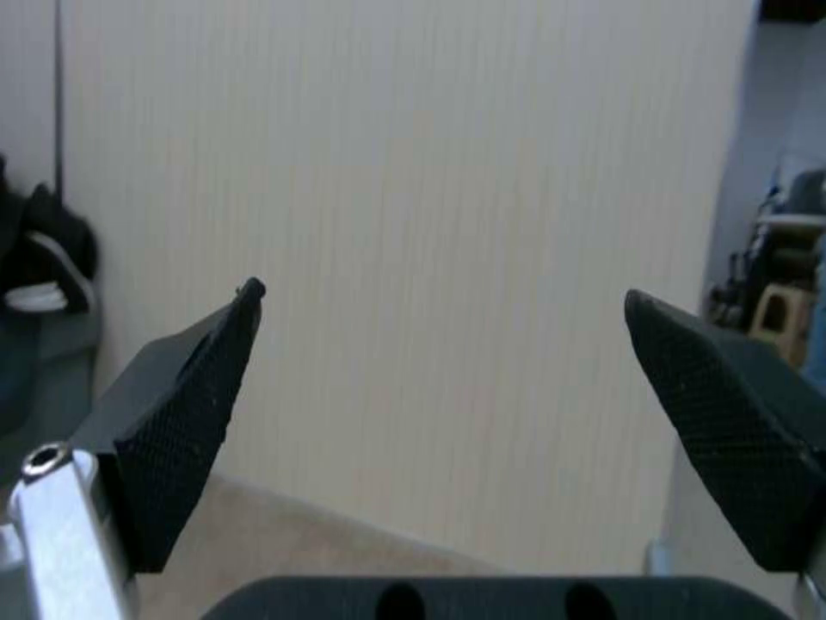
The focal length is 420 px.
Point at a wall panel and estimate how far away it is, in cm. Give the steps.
Location: (447, 216)
Edge pixels: (104, 286), (699, 286)
Size in pixels = 699 - 104 = 595 px
Physical size: about 116.0 cm
Depth = focal length * physical size / size in pixels = 420 * 116.0 / 595 = 81.9 cm
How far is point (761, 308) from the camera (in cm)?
335.7
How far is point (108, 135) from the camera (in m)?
0.871
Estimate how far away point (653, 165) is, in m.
0.675
